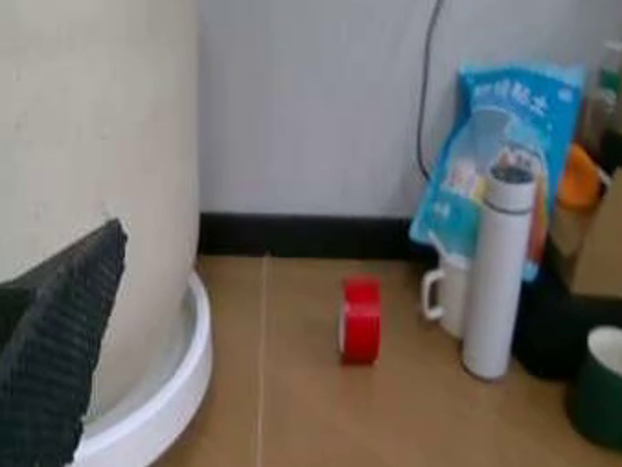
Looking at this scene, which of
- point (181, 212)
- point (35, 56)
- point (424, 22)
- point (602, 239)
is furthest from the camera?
point (424, 22)

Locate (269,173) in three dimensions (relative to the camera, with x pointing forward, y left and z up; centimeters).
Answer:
(103.1, 6.9, 7.7)

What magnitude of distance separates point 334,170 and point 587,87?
1.450ft

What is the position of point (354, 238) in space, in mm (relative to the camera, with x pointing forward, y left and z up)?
(1061, -80, -6)

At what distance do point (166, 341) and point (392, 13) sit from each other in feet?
1.754

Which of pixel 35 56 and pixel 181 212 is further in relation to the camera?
pixel 181 212

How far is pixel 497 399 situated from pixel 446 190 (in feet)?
0.806

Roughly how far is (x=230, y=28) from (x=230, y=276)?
306mm

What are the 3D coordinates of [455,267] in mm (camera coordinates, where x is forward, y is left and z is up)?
(868, -213, -37)

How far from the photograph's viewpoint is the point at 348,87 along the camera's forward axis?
0.985 m

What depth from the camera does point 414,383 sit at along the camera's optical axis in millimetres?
828

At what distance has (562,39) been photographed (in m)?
0.977

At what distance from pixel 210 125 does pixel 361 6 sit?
0.948 ft

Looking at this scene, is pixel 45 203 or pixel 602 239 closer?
pixel 45 203

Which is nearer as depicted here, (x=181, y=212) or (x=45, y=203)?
(x=45, y=203)

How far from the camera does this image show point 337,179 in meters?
1.038

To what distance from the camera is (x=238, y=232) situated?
1050 mm

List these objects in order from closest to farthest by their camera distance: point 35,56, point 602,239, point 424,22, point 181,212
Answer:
1. point 35,56
2. point 181,212
3. point 602,239
4. point 424,22

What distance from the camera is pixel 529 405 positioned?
80.3 cm

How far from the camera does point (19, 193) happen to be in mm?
454

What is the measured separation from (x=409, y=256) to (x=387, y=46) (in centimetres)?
28.8

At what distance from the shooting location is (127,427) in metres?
0.585

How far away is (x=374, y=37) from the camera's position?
3.154 ft
